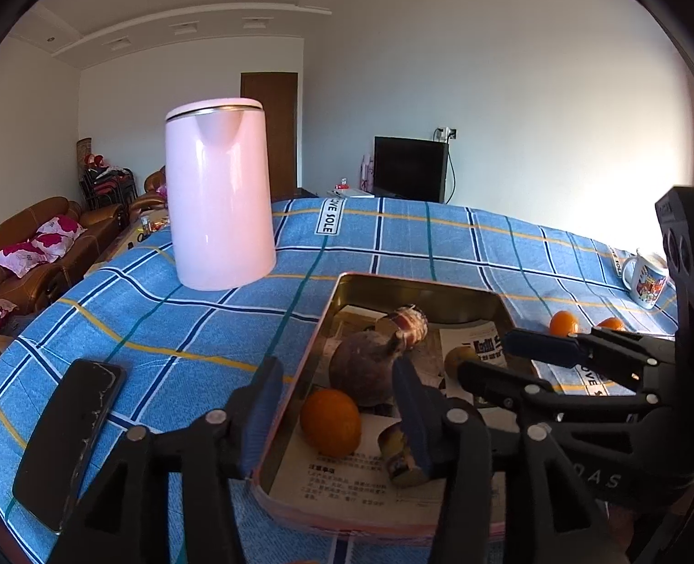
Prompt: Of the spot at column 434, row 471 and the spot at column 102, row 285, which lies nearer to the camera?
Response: The spot at column 434, row 471

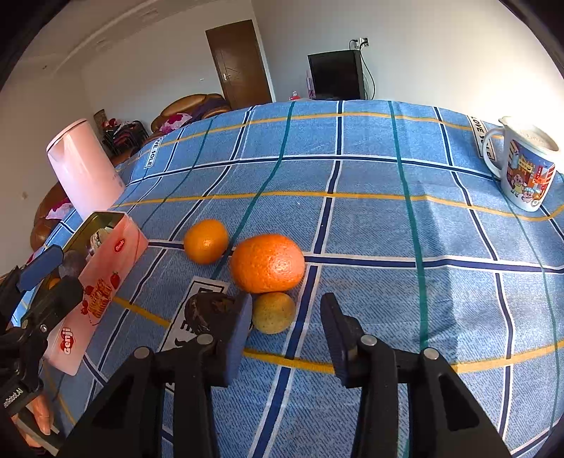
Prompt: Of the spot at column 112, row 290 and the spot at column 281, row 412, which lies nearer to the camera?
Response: The spot at column 281, row 412

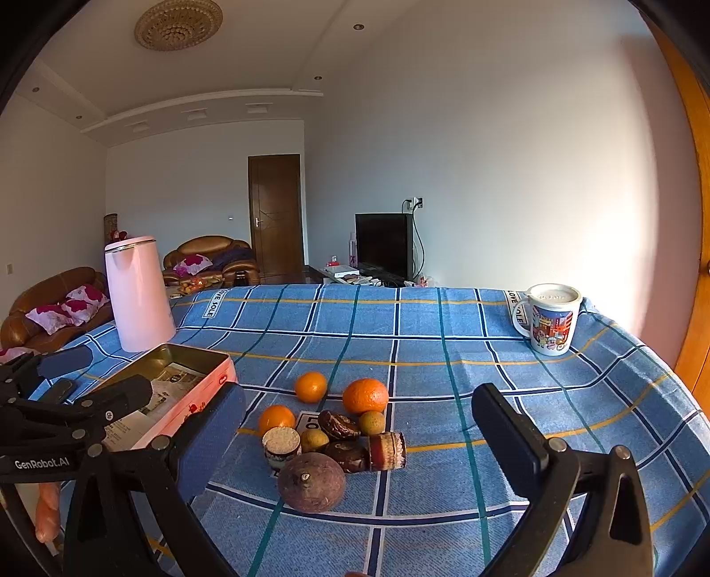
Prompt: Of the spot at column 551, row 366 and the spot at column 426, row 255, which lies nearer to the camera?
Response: The spot at column 551, row 366

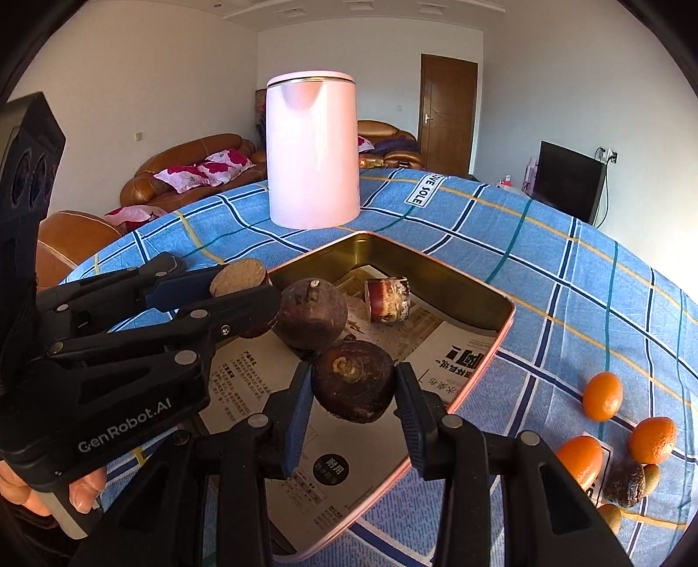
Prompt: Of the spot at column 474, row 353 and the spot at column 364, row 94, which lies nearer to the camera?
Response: The spot at column 474, row 353

